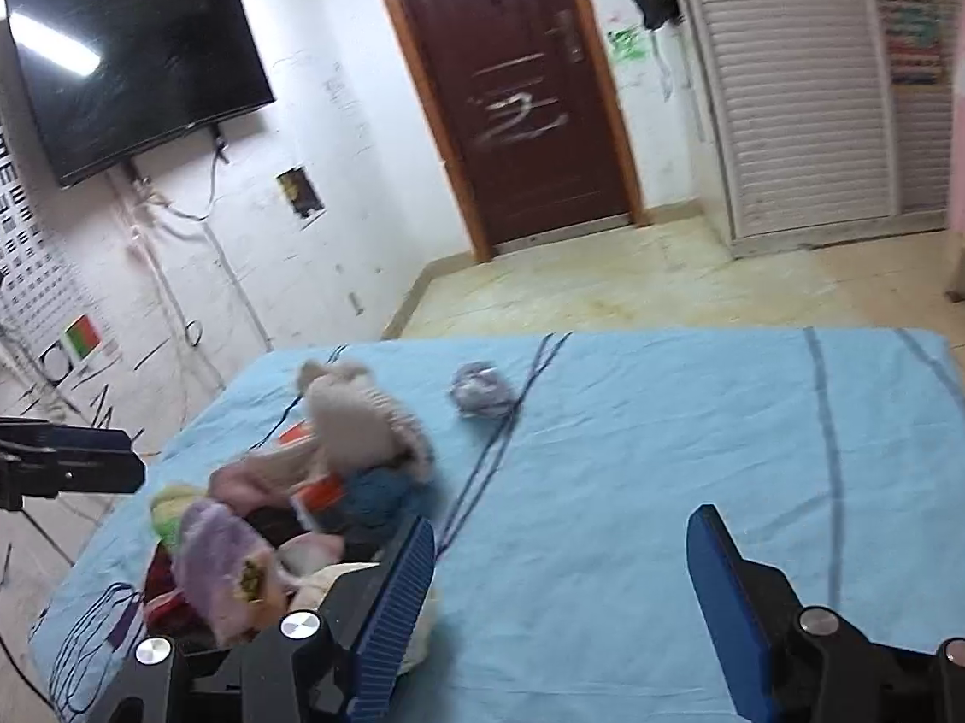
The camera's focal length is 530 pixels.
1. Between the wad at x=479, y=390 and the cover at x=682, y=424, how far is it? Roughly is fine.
4 inches
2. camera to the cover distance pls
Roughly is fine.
10 inches
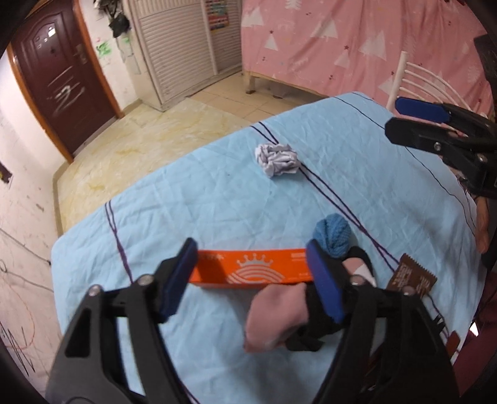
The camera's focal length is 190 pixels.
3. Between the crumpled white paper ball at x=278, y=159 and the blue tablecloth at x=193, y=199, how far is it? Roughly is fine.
3 inches
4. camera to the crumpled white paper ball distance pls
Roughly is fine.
7 inches
